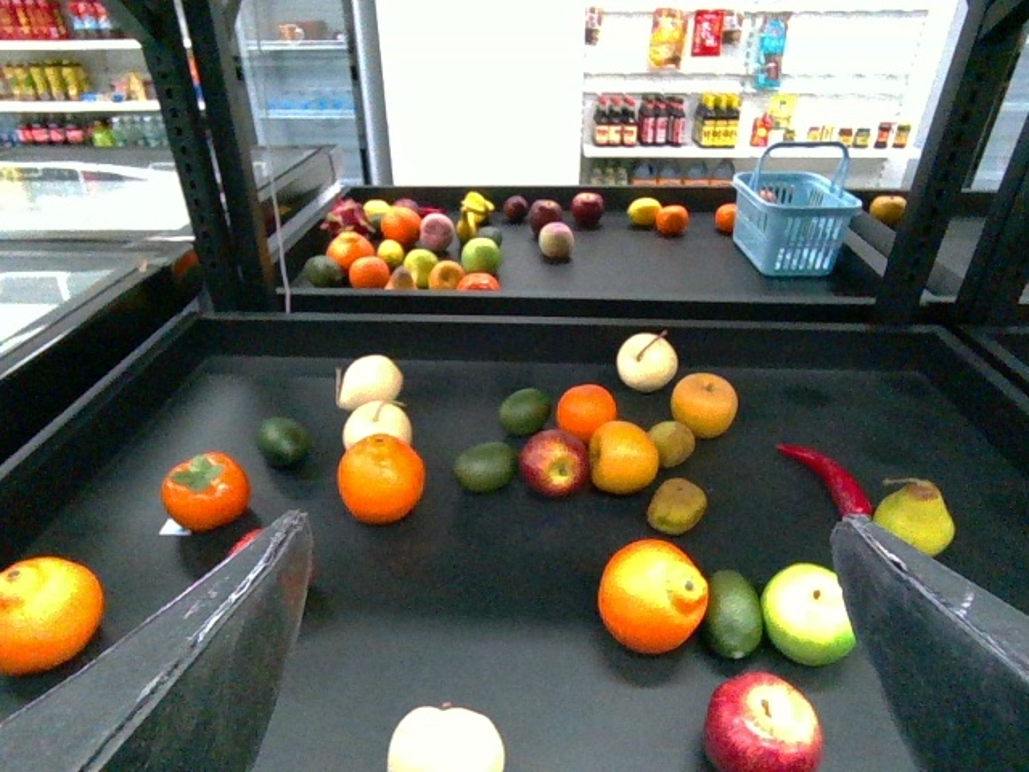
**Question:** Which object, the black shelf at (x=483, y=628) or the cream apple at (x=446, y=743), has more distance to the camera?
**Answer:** the black shelf

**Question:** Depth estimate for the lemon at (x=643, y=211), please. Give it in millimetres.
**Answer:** 1766 mm

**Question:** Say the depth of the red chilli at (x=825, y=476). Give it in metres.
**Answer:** 0.778 m

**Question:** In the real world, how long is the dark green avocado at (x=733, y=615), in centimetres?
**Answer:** 8.5 cm

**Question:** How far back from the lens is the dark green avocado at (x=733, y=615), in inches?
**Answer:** 22.6 in

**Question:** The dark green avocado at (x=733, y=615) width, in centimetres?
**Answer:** 4.8 cm

